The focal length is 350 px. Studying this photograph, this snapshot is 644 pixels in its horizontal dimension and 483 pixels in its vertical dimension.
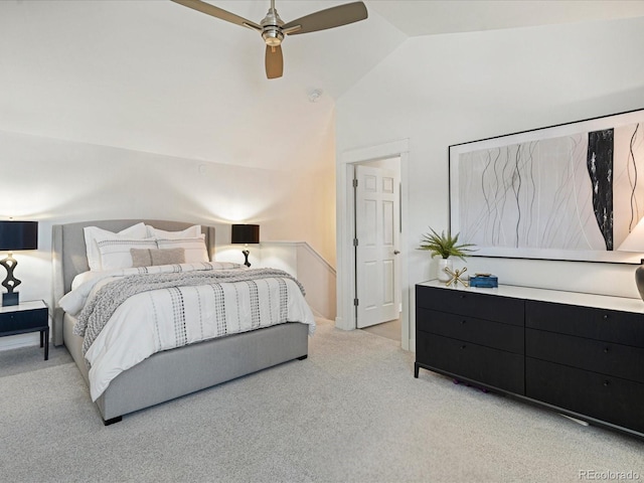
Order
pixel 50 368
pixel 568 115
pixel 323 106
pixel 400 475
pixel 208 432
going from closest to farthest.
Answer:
1. pixel 400 475
2. pixel 208 432
3. pixel 568 115
4. pixel 50 368
5. pixel 323 106

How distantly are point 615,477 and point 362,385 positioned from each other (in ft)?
4.92

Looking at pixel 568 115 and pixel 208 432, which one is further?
pixel 568 115

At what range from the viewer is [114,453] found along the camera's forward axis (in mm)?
1917

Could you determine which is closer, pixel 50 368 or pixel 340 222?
pixel 50 368

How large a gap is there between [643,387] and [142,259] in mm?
4090

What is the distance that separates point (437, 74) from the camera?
3.24 metres

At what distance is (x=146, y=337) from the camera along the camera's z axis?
2299 mm

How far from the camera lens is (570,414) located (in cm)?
209

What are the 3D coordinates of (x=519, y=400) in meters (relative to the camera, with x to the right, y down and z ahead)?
(1.30, 1.05, 2.33)

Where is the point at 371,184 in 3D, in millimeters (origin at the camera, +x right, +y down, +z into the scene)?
(622, -710, 4434)

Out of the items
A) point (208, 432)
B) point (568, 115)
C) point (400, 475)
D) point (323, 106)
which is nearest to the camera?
point (400, 475)

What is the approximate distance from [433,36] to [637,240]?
2325 millimetres

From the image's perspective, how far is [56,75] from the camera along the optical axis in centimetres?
319

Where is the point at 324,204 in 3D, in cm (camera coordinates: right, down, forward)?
(4, -64, 619)

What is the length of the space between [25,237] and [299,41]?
10.3 ft

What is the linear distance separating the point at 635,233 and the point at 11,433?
12.8 ft

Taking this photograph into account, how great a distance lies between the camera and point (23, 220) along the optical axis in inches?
138

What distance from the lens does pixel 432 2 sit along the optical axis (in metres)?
2.63

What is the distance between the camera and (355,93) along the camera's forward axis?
4047 millimetres

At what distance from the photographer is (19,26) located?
271 centimetres

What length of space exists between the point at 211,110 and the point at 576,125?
355 centimetres

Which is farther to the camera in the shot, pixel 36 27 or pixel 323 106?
pixel 323 106
